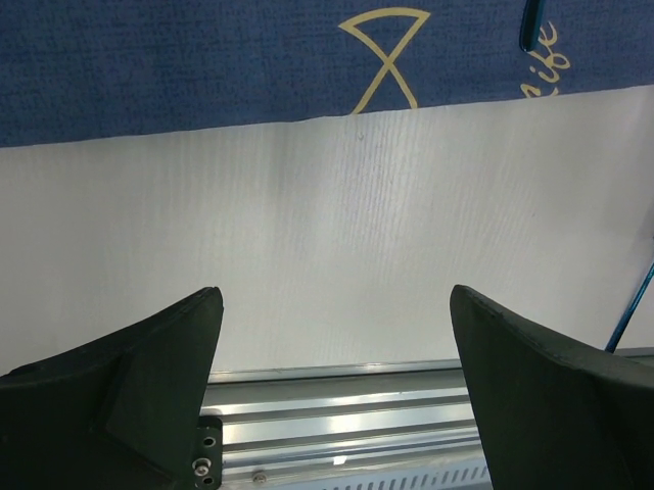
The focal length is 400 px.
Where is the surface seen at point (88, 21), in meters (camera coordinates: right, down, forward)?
(-0.108, -0.099, 0.174)

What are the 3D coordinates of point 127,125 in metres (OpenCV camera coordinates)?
(-0.098, -0.058, 0.190)

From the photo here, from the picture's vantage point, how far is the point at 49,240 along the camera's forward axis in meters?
0.211

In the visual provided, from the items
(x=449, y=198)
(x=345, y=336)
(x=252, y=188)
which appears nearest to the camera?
(x=252, y=188)

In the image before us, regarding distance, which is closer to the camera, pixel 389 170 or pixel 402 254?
pixel 389 170

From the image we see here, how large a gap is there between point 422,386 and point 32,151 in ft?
0.997

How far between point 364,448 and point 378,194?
0.732ft

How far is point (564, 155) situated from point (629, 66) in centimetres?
6.2

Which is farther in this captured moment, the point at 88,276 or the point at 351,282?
the point at 351,282

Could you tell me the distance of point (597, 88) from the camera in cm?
24.5

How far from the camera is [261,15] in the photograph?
0.189m

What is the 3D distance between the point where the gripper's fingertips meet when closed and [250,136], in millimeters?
110

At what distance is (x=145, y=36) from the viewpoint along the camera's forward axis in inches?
7.14

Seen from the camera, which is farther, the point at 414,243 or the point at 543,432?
the point at 414,243

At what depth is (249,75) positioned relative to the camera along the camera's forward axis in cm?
19.8

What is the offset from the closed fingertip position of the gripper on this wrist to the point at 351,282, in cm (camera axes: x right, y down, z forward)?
(1.2, 0.5, 11.9)

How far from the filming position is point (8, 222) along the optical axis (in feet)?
0.664

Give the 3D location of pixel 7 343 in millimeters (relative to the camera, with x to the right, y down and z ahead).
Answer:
(-189, 57, 230)

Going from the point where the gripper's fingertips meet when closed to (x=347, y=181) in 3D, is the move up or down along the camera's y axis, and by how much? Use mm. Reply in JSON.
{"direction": "up", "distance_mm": 57}

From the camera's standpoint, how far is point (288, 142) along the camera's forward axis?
8.64 inches

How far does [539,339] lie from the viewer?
93 mm

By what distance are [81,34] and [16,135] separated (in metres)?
0.055

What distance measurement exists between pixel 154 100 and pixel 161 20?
0.035 metres

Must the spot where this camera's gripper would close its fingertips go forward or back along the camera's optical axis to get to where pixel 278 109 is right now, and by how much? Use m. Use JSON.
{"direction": "forward", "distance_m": 0.056}

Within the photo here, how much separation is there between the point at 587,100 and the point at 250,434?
0.331m

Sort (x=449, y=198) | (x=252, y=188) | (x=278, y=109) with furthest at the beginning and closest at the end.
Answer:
(x=449, y=198) → (x=252, y=188) → (x=278, y=109)

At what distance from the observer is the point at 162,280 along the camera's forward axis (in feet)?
0.775
